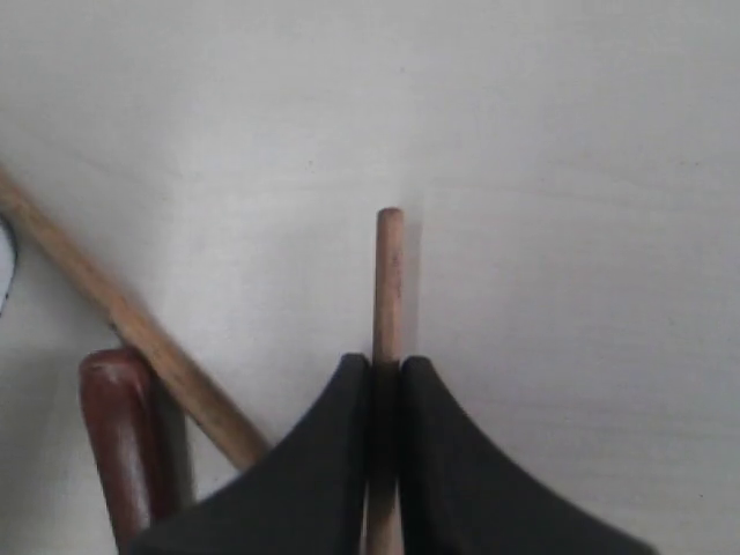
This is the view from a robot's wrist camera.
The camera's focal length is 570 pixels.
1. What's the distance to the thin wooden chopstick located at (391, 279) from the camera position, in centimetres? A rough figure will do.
~12 centimetres
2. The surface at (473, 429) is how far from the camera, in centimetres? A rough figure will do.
~9 centimetres
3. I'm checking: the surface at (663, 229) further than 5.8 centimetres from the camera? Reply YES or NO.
YES
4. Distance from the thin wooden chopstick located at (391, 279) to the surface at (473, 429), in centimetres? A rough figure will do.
~4 centimetres
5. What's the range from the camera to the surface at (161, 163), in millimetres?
~130 millimetres
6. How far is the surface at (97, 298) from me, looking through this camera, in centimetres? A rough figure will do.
~13 centimetres
